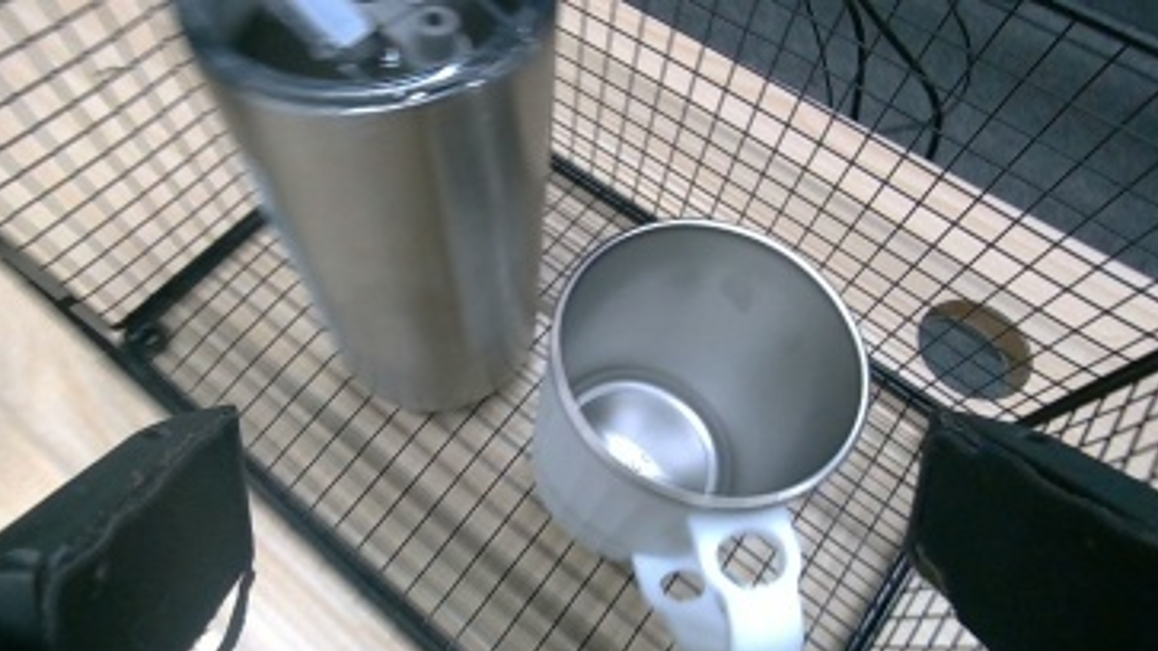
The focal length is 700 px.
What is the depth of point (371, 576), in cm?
26.5
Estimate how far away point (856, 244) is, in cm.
33.0
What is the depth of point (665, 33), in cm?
38.9
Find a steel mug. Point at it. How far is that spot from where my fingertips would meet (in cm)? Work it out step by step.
Where the fingertips would meet: at (567, 423), depth ≈ 11.2 cm
Steel mug: at (700, 397), depth ≈ 27.8 cm
Forward = object depth − fingertip depth = 27.8 − 11.2 = 16.6 cm
Right of the fingertips ≈ 6.6 cm
Down from the fingertips ≈ -0.1 cm
Total distance = √(forward² + right² + down²) = √(16.6² + 6.6² + (-0.1)²) = 17.9 cm
